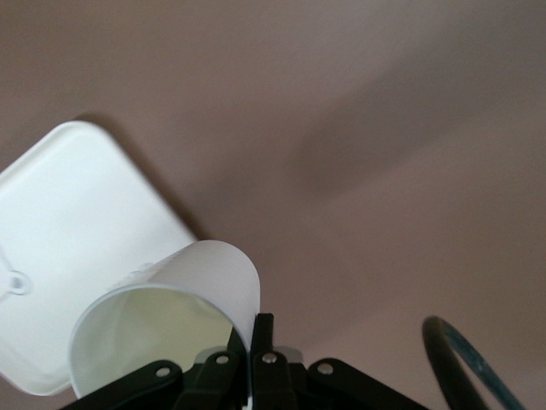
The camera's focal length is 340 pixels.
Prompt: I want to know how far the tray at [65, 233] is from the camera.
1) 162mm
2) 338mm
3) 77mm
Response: 2

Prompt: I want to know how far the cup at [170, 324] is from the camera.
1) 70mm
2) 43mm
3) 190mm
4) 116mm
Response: 3

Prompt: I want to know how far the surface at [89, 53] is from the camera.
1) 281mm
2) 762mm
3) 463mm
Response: 1

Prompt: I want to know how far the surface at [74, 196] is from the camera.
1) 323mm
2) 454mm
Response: 1

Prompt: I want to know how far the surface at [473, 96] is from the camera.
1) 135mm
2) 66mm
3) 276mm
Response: 3

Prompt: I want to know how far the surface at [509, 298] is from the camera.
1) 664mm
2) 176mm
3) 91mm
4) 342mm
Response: 4

